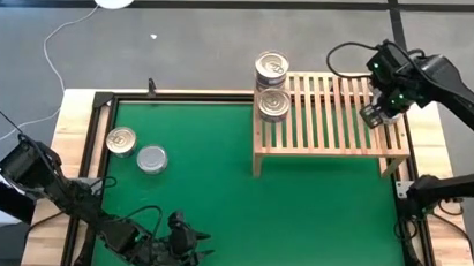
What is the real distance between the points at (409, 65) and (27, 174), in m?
0.767
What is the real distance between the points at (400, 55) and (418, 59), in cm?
3.4
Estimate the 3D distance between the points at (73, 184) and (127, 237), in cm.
17.5
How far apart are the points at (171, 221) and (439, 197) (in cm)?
65.4
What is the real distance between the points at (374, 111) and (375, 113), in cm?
0.6
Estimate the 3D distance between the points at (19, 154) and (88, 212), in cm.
16.3
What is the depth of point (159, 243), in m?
0.850
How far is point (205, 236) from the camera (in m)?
0.946
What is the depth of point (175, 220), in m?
0.907
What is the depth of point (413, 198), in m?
0.922
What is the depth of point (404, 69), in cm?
73.4
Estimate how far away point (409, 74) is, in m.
0.706
